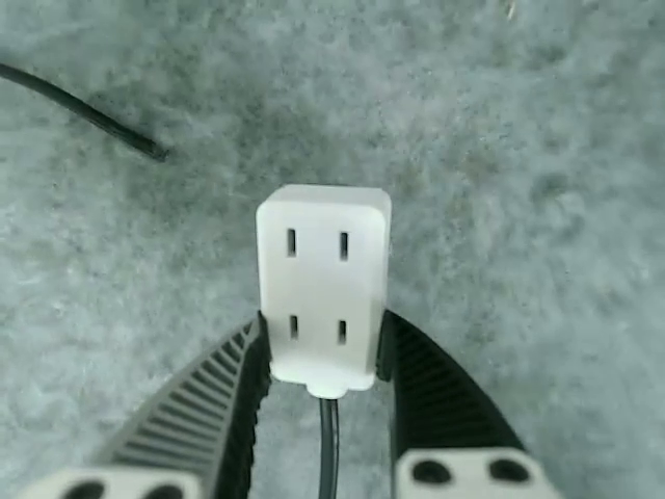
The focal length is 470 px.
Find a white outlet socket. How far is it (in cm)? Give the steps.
Pixel: (323, 274)
Endpoints: (259, 289), (386, 295)
Apparent size = √((386 - 259)² + (295 - 289)²) = 127 px
Physical size ≈ 3.1 cm
Depth = focal length × physical size / apparent size = 470 × 3.1 / 127 = 11.5 cm
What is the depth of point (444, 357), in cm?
10.2
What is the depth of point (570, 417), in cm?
15.3
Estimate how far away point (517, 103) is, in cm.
12.2
